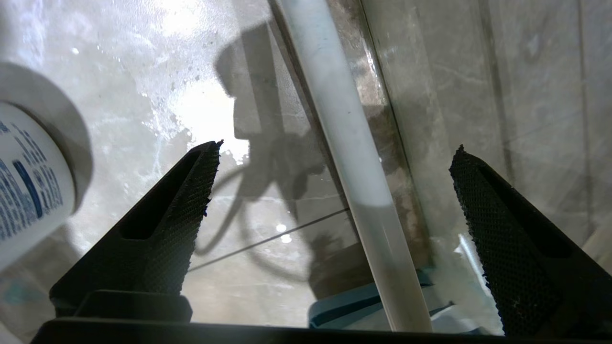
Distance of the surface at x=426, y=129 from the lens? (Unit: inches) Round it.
about 8 inches

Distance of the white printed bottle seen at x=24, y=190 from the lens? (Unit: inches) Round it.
about 7 inches

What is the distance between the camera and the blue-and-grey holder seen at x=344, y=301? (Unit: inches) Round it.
about 9 inches

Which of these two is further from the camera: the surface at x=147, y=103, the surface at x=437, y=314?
the surface at x=147, y=103

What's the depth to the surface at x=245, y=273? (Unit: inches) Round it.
about 11 inches

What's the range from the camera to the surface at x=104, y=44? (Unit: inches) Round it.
about 8 inches

